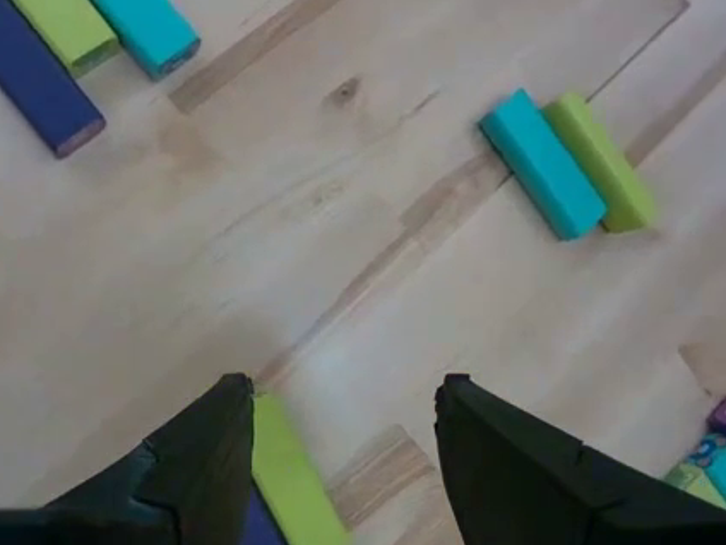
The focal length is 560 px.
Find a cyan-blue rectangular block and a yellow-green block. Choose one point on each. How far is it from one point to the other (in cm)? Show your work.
Cyan-blue rectangular block: at (517, 129), depth ≈ 26.4 cm
Yellow-green block: at (583, 132), depth ≈ 26.4 cm
Difference across the image ≈ 3.1 cm
Depth difference = 26.4 − 26.4 = 0.0 cm
Straight-line distance = √(difference across the image² + depth difference²) = √(3.1² + 0.0²) = 3.1 cm
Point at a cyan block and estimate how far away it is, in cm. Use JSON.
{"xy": [160, 38], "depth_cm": 22.9}
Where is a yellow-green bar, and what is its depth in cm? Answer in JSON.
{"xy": [72, 28], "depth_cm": 22.1}
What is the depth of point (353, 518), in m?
0.253
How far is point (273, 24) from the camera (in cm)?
25.5
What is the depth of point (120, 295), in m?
0.235
